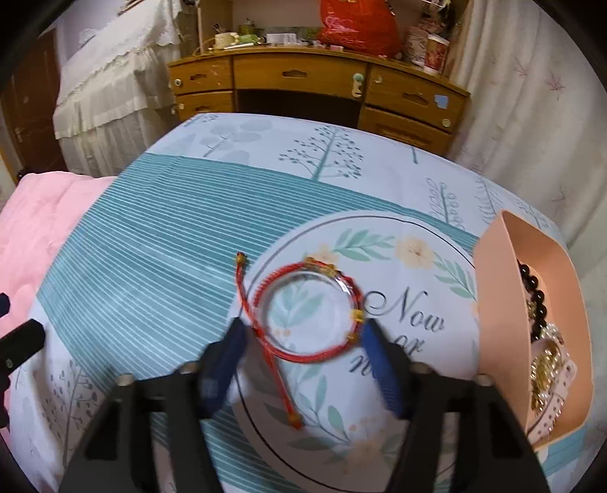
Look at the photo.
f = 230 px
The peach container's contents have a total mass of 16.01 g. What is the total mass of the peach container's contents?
16.01 g
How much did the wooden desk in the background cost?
Can't tell from the photo.
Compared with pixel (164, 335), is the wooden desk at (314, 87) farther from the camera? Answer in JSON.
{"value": true}
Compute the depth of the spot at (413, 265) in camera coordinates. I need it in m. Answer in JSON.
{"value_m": 0.154}
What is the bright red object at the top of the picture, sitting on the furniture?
A red plastic bag.
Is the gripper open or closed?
The gripper is open.
